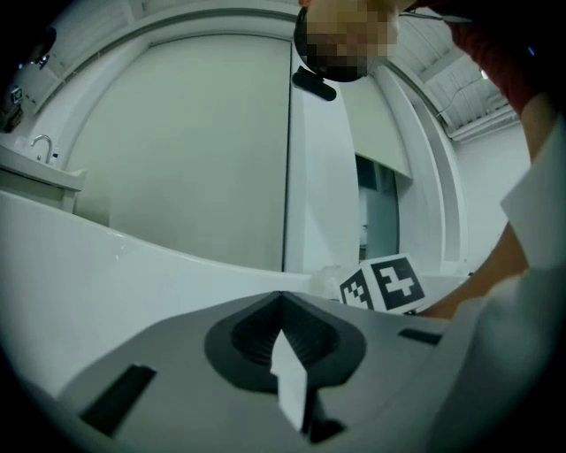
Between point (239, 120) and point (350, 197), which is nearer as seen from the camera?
point (350, 197)

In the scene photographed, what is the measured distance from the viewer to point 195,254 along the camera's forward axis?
0.408m

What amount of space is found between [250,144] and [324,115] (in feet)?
0.995

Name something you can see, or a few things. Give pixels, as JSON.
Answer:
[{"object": "tap", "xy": [49, 144]}]

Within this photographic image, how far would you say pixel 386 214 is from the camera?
3.183 ft

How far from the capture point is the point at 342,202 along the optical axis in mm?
376

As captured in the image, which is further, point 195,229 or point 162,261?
point 195,229

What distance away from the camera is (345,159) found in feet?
1.285

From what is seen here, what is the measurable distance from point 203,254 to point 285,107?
76.0cm

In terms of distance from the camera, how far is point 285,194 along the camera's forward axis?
0.502m

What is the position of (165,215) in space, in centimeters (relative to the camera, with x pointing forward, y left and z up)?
(38.7, 42.3, 3.7)

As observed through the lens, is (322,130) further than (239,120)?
No

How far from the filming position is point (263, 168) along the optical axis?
48.9 cm

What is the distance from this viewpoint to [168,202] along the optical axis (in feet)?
1.285

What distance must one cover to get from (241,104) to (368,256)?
1.465 meters

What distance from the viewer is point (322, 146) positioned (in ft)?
1.221

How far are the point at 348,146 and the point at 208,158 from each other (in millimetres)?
519

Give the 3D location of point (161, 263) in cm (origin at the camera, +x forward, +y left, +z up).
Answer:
(21.6, 25.6, -7.9)
